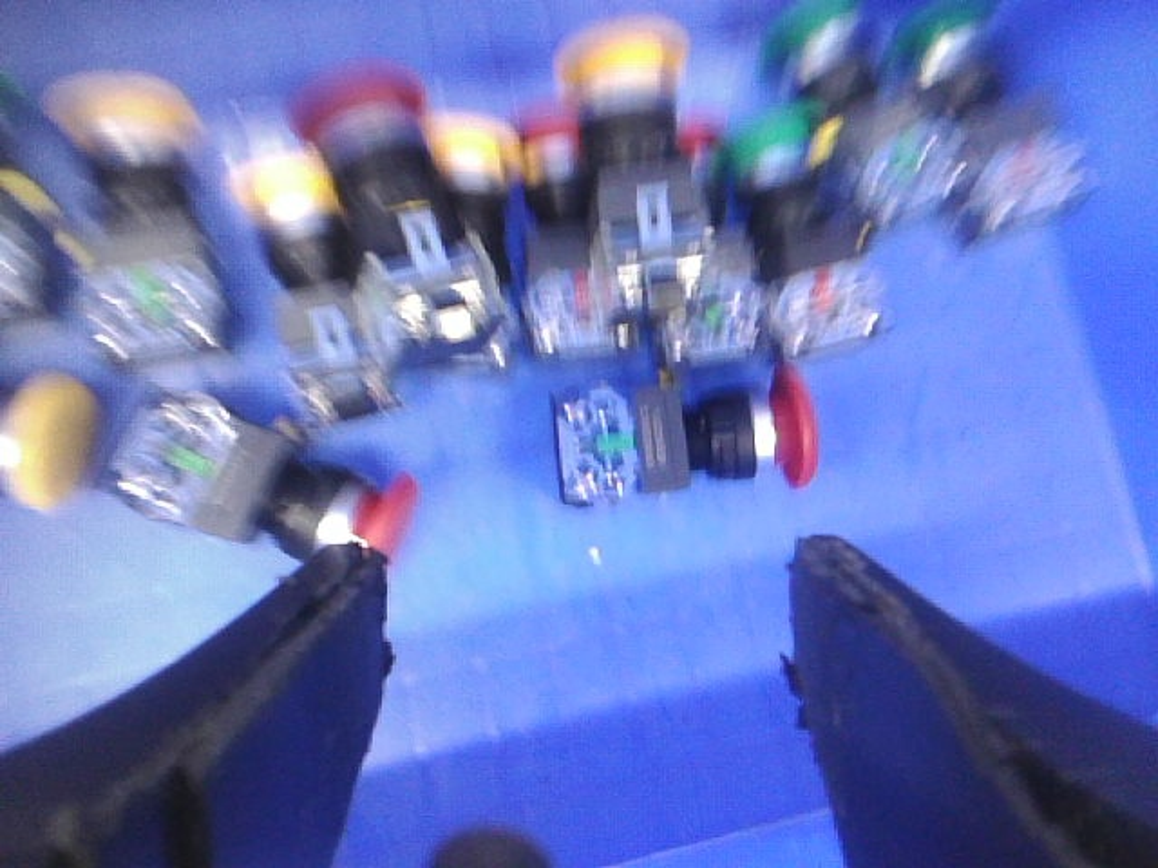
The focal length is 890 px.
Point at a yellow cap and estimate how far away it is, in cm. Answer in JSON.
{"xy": [55, 415], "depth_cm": 23.8}
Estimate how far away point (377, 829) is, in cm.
27.6
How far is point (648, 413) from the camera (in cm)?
26.2
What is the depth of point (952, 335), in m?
0.321
